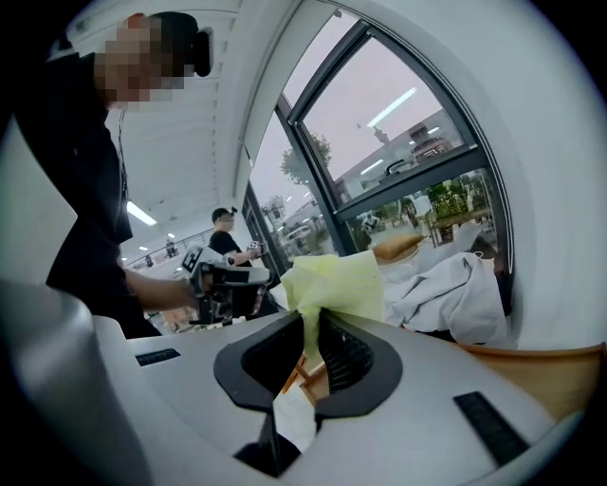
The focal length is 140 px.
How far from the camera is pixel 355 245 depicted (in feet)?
3.42

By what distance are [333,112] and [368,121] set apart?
25.6cm

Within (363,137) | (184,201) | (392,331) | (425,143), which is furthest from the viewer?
(184,201)

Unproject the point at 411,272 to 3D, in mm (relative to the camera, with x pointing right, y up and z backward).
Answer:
(660, -203, -820)

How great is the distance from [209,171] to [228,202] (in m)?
1.07

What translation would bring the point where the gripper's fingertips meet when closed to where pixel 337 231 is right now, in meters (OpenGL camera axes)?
(0.191, 0.128, -0.871)

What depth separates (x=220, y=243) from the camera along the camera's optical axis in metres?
1.23

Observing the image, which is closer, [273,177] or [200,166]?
[273,177]

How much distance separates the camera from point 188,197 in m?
2.61

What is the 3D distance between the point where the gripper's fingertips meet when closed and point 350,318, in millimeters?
39

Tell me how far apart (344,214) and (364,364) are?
915 mm

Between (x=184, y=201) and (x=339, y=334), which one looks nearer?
(x=339, y=334)

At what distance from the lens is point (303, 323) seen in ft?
0.31

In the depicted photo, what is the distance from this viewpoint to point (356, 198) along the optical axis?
0.79 meters

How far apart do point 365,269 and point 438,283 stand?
2.133 ft

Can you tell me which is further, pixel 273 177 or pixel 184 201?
pixel 184 201

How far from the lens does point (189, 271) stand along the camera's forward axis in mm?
215

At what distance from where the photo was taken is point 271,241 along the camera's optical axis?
2.47 m

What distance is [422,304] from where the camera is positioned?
48.6 centimetres

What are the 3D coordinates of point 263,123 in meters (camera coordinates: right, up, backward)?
(-0.462, 1.153, -1.130)

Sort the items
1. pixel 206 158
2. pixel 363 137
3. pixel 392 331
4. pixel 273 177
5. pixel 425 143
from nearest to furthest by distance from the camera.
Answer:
pixel 392 331 < pixel 425 143 < pixel 363 137 < pixel 273 177 < pixel 206 158

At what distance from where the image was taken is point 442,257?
2.091ft

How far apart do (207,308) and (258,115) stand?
1.72 m

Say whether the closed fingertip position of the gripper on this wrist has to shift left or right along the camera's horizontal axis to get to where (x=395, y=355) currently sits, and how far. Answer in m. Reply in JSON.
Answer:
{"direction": "right", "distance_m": 0.044}

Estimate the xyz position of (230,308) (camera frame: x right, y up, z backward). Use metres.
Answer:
(-0.154, -0.128, -0.243)

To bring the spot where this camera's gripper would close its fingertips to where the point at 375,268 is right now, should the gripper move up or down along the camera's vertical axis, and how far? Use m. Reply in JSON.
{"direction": "up", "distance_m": 0.033}

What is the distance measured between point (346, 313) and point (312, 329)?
2.8cm
